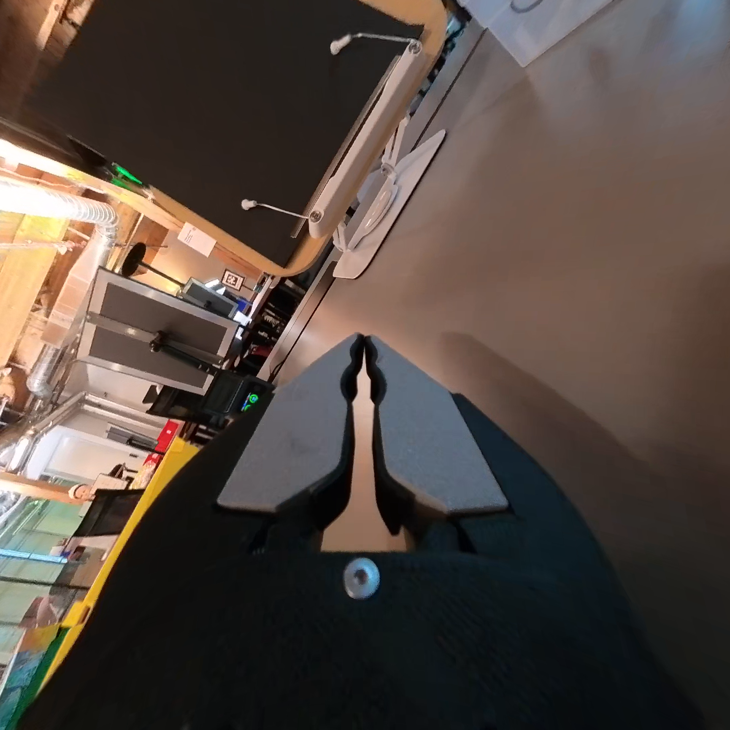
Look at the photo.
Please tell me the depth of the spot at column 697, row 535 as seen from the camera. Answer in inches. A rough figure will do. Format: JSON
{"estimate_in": 3}
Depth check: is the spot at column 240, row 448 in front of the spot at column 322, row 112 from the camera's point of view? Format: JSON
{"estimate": true}
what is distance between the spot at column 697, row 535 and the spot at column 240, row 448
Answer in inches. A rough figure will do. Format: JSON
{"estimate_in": 5}
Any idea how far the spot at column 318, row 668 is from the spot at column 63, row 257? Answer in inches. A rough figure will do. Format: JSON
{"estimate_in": 260}
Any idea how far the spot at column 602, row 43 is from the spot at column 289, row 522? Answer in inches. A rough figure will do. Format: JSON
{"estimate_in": 13}
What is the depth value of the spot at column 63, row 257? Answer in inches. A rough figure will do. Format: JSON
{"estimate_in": 180}
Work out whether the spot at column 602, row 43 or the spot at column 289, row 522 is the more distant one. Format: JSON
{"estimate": "spot at column 602, row 43"}
